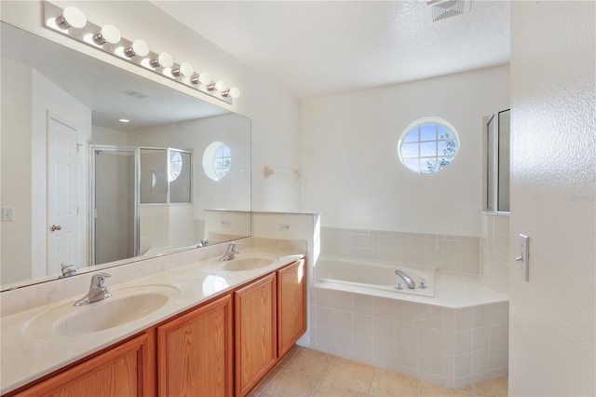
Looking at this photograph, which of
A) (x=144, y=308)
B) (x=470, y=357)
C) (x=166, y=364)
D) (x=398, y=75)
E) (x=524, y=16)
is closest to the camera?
(x=524, y=16)

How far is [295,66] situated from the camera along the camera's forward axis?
8.50ft

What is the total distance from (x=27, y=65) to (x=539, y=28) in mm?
1871

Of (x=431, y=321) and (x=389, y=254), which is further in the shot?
(x=389, y=254)

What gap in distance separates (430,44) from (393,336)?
236 centimetres

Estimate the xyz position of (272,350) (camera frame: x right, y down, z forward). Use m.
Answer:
(-0.17, 1.04, 1.80)

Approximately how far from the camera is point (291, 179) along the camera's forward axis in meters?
3.33

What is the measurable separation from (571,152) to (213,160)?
6.87 ft

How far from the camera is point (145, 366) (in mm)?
998

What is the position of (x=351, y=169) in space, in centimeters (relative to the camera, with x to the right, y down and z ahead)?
(66, -36, 325)

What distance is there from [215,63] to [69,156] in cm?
133

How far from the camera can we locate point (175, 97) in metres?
1.82

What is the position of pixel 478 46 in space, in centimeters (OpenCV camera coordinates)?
(150, -127, 220)

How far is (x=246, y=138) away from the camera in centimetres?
253

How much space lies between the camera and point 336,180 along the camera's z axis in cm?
334

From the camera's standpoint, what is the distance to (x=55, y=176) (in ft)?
4.04

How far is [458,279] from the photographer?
2.56 meters

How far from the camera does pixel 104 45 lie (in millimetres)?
1406

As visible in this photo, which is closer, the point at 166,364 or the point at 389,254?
the point at 166,364

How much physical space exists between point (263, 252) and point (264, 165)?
3.17ft

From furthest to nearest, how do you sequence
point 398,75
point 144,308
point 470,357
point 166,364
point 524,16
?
point 398,75 → point 470,357 → point 144,308 → point 166,364 → point 524,16

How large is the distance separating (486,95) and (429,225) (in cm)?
141

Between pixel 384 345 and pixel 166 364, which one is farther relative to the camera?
pixel 384 345
